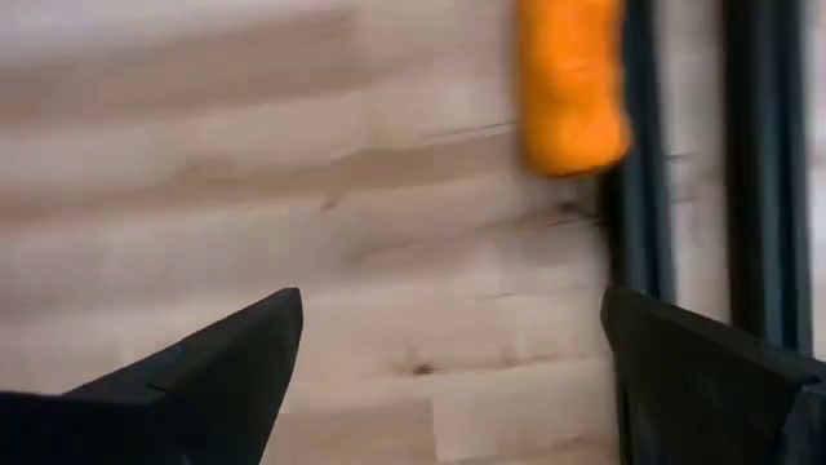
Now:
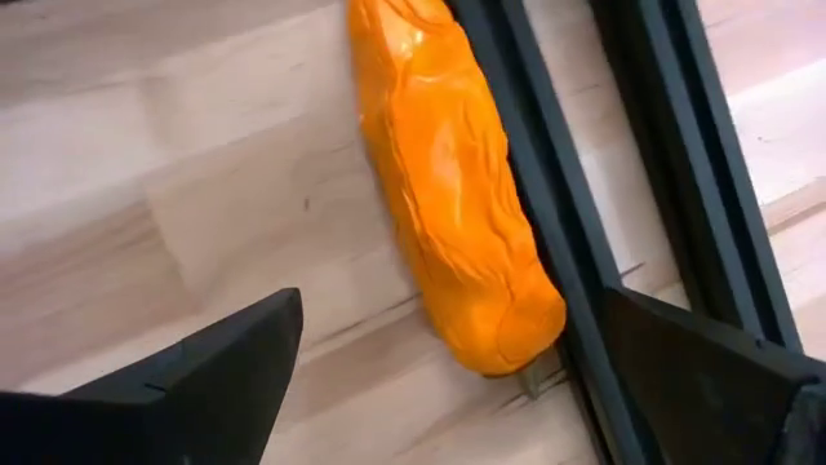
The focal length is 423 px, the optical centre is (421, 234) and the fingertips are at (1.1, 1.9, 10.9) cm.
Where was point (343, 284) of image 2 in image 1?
[463, 101]
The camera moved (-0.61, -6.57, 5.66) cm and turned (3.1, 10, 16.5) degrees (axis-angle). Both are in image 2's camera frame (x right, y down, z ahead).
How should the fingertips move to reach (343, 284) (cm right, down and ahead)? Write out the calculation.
Match in image 1: (463, 101)
Lens distortion: small
Without the rotation = (463, 101) rotated by (-3.1, -10, -16.5) degrees = (354, 129)
Shift in y = 129 - 284 = -155 px
Pixels from centre = 129 - 234 = -105 px
Depth = (focal length · move down - pixels from centre · move ahead) / shift = (423 · (-6.57) - (-105) · 5.66) / (-155) = (-2779.11 - (-594.3)) / (-155) = -2184.81 / (-155) = 14.1 cm
Right of the camera = (x - centre x) · depth / focal length = (343 - 421) · 14.1 / 423 = -2.6 cm
Down from the camera = (y - centre y) · depth / focal length = (284 - 234) · 14.1 / 423 = 1.7 cm
From the fingertips = (right, down, depth) - fingertips = (-2.6, 1.7, 14.1) - (1.1, 1.9, 10.9) = (-3.7, -0.2, 3.2) cm
If I closed now, would that point be between the fingertips? no
